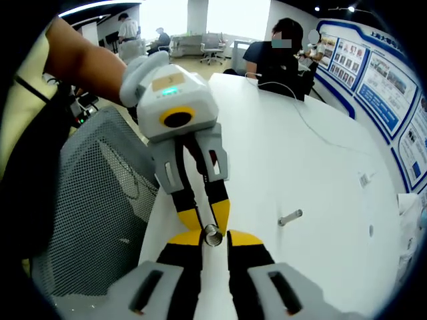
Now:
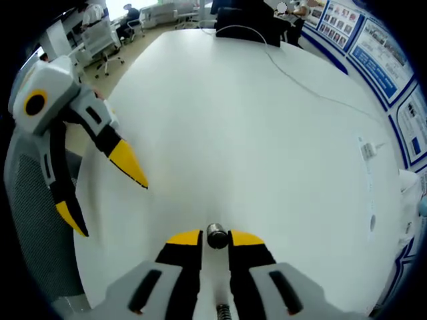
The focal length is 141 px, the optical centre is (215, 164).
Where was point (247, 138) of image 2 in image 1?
[292, 170]
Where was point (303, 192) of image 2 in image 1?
[322, 202]
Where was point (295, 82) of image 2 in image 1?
[315, 132]
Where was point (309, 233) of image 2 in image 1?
[327, 227]
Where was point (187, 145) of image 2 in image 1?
[261, 171]
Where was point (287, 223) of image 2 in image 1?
[315, 219]
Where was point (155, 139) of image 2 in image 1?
[239, 164]
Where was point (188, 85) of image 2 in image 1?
[252, 130]
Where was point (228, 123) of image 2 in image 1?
[281, 160]
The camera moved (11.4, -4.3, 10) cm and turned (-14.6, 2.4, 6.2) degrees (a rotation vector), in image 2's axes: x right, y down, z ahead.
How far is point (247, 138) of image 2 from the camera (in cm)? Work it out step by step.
Match in image 1: (292, 170)
Lens distortion: too large to triangulate
Depth by eye ≈ 18.3 cm
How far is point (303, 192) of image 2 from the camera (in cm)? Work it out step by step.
Match in image 1: (322, 202)
Lens distortion: too large to triangulate
Depth by eye ≈ 16.2 cm
